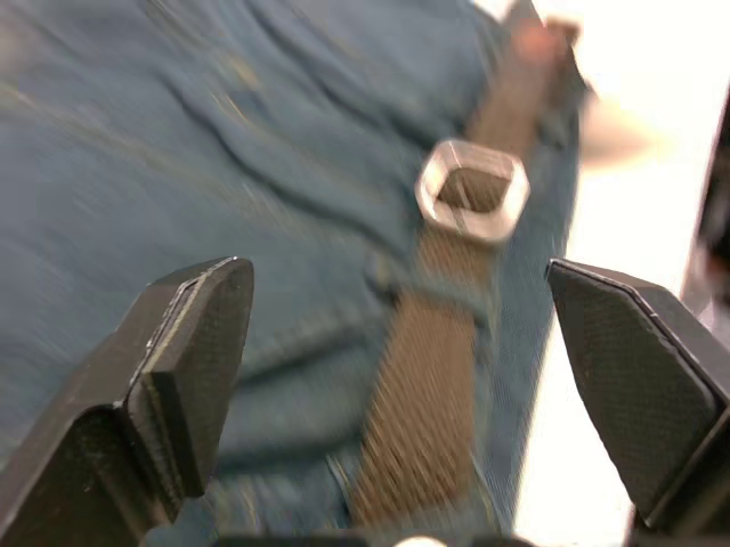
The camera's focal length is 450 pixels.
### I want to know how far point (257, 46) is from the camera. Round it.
Around 11 in.

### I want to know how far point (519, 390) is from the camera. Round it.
Around 7 in.

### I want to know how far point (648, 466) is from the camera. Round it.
Around 3 in.

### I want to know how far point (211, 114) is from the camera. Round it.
Around 9 in.

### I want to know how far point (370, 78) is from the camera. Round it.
Around 11 in.

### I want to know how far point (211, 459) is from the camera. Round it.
Around 3 in.

